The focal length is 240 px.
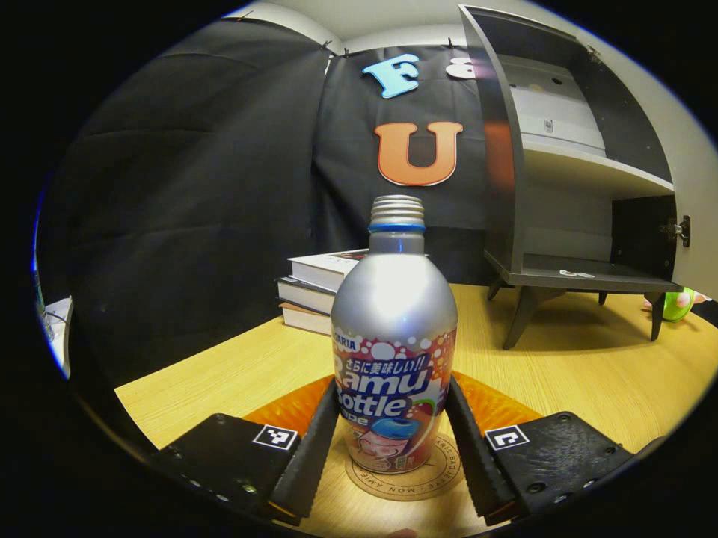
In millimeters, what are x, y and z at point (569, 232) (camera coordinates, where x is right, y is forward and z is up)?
(474, 384, 98)

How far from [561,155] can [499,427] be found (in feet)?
1.096

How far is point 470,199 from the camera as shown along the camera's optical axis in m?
0.648

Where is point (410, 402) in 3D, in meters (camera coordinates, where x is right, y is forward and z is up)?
(0.020, 0.088, -0.067)

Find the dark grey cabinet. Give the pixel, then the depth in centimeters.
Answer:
(505, 149), 24.3 centimeters

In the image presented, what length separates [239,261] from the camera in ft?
2.374

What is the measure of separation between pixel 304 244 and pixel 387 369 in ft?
2.685

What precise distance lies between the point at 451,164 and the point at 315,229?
0.548 m

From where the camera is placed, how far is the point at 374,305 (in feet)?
0.301

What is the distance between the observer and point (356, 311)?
0.094m

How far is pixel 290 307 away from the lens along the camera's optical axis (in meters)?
0.402

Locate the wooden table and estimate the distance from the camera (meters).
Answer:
[580,359], 0.208 meters

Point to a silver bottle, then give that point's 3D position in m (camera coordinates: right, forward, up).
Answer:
(393,336), at (0.012, 0.085, -0.029)

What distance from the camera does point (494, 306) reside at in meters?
0.467

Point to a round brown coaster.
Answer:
(438, 474)

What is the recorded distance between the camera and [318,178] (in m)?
0.851

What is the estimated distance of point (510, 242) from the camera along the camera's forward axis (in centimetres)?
25.4

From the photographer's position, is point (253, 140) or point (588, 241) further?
point (253, 140)

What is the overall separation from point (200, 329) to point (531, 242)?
0.999 m

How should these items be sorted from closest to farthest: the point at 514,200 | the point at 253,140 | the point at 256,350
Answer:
the point at 514,200 → the point at 256,350 → the point at 253,140

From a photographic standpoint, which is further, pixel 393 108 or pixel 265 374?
pixel 393 108
